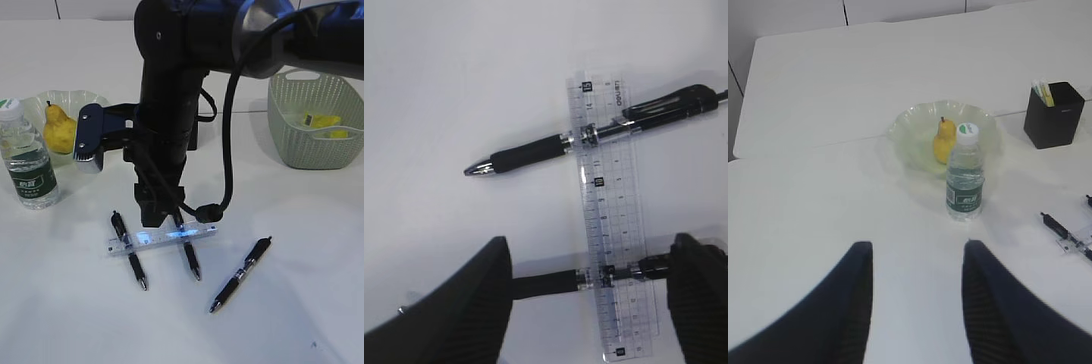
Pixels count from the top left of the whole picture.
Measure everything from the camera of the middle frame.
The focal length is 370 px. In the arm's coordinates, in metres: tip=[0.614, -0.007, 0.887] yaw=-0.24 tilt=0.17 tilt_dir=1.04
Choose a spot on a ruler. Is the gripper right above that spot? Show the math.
Ruler: pixel (606, 220)
Spot straight below the gripper: (577, 171)
Offset right in the picture ≈ 0.016 m
Offset up in the picture ≈ -0.028 m
Picture right, in the arm's axes = (cos(yaw), sin(yaw)) = (cos(-0.24), sin(-0.24)) = (0.971, -0.238)
Picture up, in the arm's axes = (-sin(yaw), cos(yaw)) = (0.238, 0.971)
Move = offset right × picture right + offset up × picture up = 0.016 × (0.971, -0.238) + (-0.028) × (0.238, 0.971) = (0.009, -0.031) m
New position = tip + move = (0.614, -0.007) + (0.009, -0.031) = (0.623, -0.038) m
Length of the move = √(0.009² + (-0.031)²) = 0.032 m
Lined up (within 0.02 m)? 0.032 ≥ 0.02, so no
